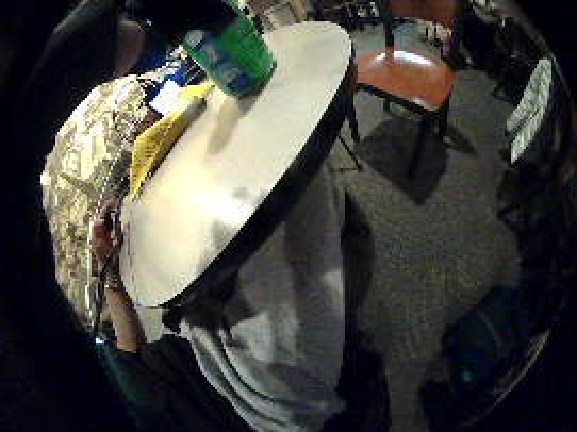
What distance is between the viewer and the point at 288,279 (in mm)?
226

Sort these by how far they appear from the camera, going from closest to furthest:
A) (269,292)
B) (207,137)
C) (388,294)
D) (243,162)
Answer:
(243,162)
(207,137)
(269,292)
(388,294)

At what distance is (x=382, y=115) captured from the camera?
36.65 inches

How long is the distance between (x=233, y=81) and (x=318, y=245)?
22.9cm

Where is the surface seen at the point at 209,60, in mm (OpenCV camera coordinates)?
(-85, -157, 112)

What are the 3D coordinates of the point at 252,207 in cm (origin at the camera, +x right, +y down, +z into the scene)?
(-2.3, -0.5, 10.2)

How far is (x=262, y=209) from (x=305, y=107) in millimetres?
83

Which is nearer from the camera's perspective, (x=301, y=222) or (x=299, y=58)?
(x=299, y=58)

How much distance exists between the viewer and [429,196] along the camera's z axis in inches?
27.40

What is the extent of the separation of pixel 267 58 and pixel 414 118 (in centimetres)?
120.7

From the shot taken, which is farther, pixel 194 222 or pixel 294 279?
pixel 294 279

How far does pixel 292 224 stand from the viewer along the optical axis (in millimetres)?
244

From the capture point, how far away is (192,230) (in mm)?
126

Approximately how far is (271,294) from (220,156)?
0.197 metres

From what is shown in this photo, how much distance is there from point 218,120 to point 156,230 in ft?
0.501

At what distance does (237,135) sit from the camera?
13.9 centimetres

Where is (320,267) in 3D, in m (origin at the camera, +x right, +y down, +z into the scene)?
(0.041, 0.068, 0.211)

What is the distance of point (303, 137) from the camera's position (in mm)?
99

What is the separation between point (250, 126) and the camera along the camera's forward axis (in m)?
0.133

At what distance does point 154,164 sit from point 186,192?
0.180 m

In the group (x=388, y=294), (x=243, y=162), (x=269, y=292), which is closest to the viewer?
(x=243, y=162)

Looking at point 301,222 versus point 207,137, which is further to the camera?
point 301,222

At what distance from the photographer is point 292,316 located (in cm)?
21.0
